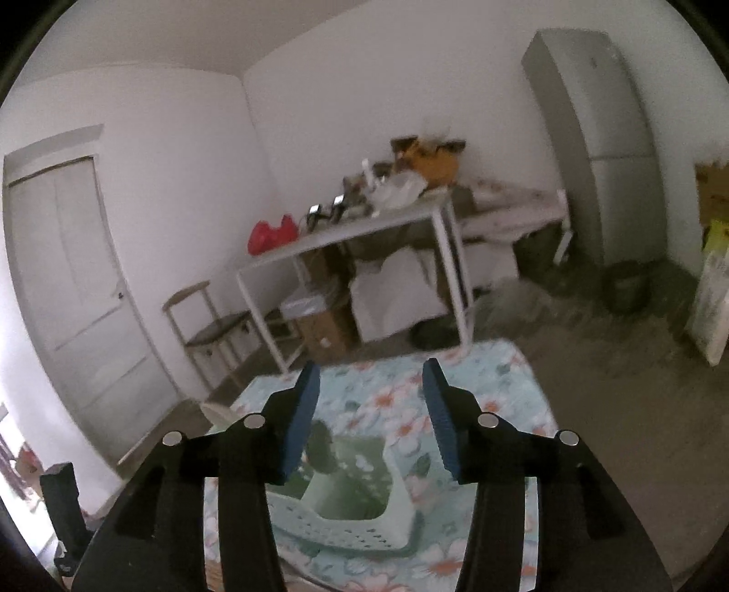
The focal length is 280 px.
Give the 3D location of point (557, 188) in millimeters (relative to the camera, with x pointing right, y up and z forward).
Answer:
(1461, 860, 1710)

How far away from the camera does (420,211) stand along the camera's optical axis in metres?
0.954

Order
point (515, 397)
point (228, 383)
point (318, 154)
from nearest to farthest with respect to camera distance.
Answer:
point (515, 397) → point (228, 383) → point (318, 154)

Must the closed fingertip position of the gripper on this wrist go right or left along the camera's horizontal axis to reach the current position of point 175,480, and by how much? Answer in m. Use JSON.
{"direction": "left", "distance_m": 0.050}

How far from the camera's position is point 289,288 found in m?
2.434

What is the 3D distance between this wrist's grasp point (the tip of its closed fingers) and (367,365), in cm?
37.4

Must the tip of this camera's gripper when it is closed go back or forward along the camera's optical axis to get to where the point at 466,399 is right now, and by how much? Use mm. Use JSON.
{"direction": "back", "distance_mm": 45}

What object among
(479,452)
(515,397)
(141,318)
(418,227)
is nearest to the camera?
(479,452)

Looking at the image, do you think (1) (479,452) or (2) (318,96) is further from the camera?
(2) (318,96)

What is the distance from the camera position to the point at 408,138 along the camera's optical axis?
5.447ft

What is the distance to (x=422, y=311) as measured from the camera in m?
1.637

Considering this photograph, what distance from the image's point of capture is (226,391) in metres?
1.557

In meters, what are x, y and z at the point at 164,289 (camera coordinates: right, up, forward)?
(-1.388, 0.052, 1.479)

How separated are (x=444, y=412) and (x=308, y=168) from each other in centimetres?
255.4

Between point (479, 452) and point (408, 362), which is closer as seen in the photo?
point (479, 452)

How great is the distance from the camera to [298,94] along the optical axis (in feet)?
6.581

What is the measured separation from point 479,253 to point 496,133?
100.5 centimetres

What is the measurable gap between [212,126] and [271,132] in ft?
1.991

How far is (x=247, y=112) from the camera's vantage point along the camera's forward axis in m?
2.190

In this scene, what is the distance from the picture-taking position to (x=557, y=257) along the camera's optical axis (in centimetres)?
172.3

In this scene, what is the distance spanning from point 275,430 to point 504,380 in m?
0.369

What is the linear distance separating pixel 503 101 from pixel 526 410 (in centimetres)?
224.4

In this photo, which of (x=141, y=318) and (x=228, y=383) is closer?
(x=141, y=318)

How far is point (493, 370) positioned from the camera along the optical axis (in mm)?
382

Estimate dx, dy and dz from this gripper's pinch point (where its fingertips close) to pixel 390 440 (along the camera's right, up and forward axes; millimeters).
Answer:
(22, -147, 194)

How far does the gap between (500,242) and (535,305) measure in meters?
0.562

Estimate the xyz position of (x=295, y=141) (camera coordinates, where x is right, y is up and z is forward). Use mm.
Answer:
(-702, 1440, 2200)
